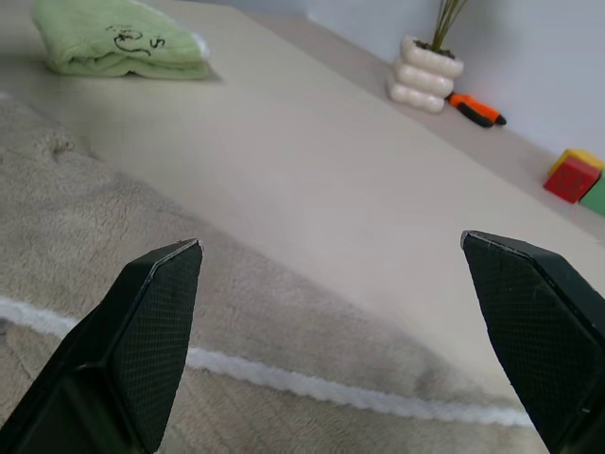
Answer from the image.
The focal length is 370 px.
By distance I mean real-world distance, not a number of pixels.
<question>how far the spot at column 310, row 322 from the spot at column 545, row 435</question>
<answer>About 13.3 cm</answer>
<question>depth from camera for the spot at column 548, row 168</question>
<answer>About 50.7 cm</answer>
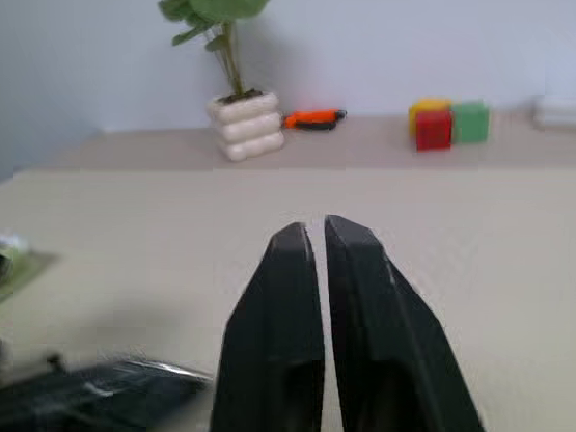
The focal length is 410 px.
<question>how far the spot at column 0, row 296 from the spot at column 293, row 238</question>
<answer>About 37.5 cm</answer>
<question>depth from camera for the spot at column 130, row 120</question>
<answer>About 78.0 cm</answer>
